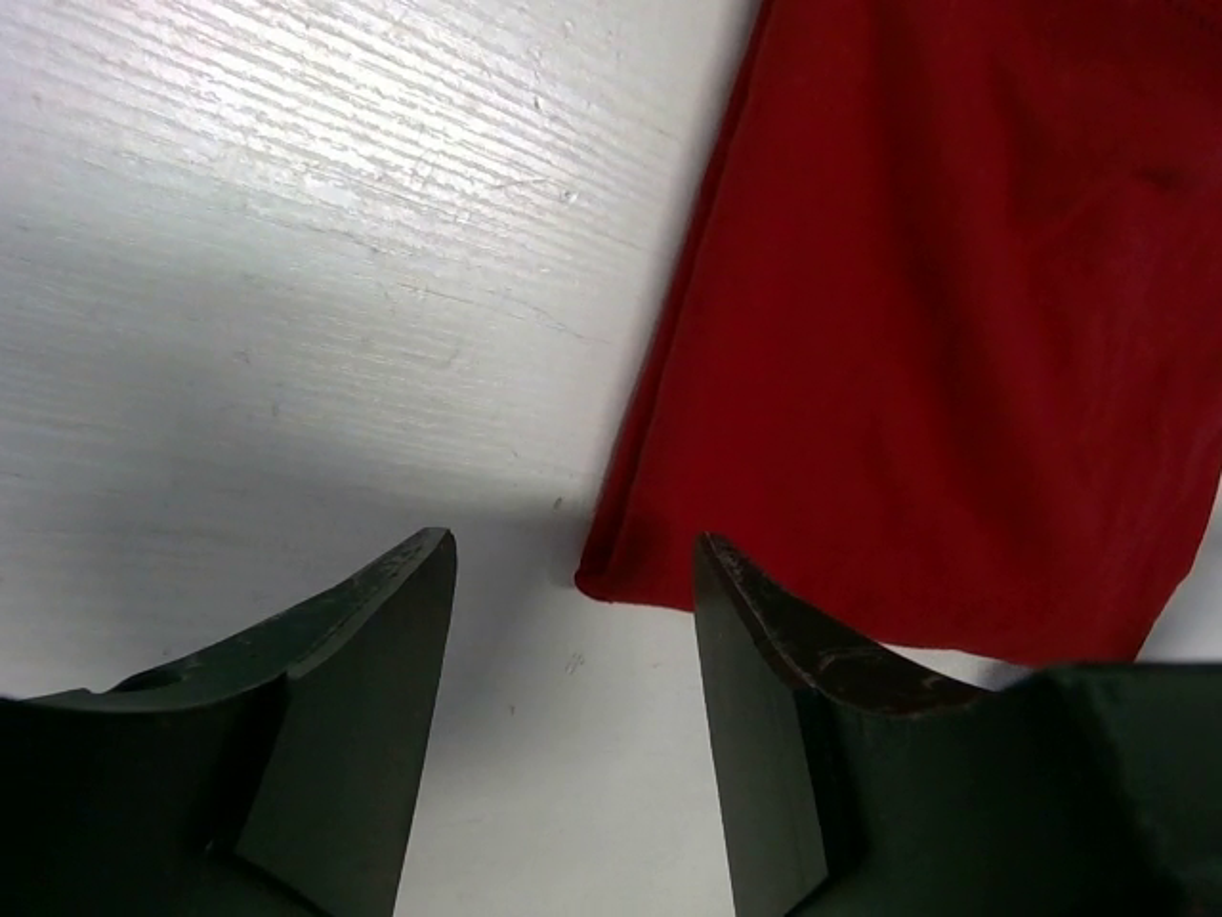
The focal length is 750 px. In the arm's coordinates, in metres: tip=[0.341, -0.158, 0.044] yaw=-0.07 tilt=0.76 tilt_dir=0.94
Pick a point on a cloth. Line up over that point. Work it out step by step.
Cloth: pixel (930, 383)
Where the gripper would land: (515, 507)
Gap right in the image ~ 0.118 m
Gap up in the image ~ 0.023 m
Image right, in the arm's axes = (cos(yaw), sin(yaw)) = (cos(-0.07), sin(-0.07)) = (0.998, -0.070)
Image up, in the arm's axes = (-sin(yaw), cos(yaw)) = (0.070, 0.998)
Move = gap right * image right + gap up * image up = 0.118 * (0.998, -0.070) + 0.023 * (0.070, 0.998) = (0.119, 0.015) m
New position = tip + move = (0.341, -0.158) + (0.119, 0.015) = (0.460, -0.143) m
Distance to move = sqrt(0.119**2 + 0.015**2) = 0.120 m
Lined up before moving (within 0.02 m)? 0.120 >= 0.02, so no
